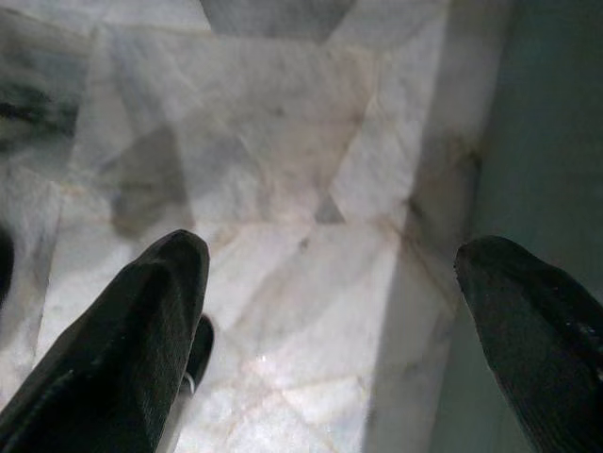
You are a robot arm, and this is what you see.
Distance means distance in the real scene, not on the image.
> What is the distance between the spot at (287, 19) and the spot at (327, 352), measured point to point?
Approximately 59.3 centimetres.
> Determine whether the spot at (287, 19) or the spot at (581, 375) is closer to the camera.
The nearer one is the spot at (581, 375).
> distance from camera to the spot at (60, 83)?
61.5 centimetres.
> How far into the scene is the spot at (188, 293), counting from the camera?
It's about 8.5 centimetres away.
